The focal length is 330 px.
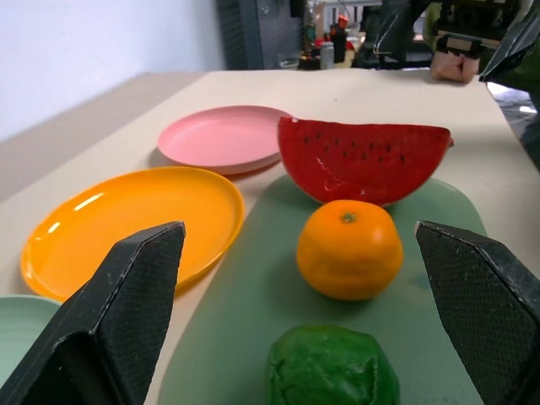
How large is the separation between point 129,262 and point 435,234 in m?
0.076

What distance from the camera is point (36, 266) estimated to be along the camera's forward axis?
0.929 ft

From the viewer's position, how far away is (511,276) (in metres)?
0.065

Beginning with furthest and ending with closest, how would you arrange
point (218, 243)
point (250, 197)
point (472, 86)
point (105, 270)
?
point (472, 86) → point (250, 197) → point (218, 243) → point (105, 270)

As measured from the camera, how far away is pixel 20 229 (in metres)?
0.356

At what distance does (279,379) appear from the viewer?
0.150 metres

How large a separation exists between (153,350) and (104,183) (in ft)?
1.173

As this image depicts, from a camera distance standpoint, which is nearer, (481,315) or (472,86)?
(481,315)

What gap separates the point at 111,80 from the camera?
84.2cm

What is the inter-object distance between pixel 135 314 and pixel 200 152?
0.408 meters

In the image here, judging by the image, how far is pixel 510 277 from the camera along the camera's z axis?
6.5cm

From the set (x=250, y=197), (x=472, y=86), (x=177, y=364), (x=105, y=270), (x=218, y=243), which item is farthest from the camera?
(x=472, y=86)

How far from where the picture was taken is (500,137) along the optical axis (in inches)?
16.89

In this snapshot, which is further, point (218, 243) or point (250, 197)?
point (250, 197)

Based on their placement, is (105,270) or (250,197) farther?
(250,197)

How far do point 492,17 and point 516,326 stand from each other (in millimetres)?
286

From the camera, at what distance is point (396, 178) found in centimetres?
29.4

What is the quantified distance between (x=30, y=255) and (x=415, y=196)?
0.362 m

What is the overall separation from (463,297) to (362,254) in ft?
0.427

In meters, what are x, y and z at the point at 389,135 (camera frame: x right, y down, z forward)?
(0.105, -0.061, 0.292)

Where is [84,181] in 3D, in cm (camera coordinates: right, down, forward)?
(-24.3, -3.0, 43.3)

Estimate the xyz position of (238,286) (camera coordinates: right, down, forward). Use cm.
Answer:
(-2.4, 6.2, 25.3)

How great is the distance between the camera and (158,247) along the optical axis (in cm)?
8.2
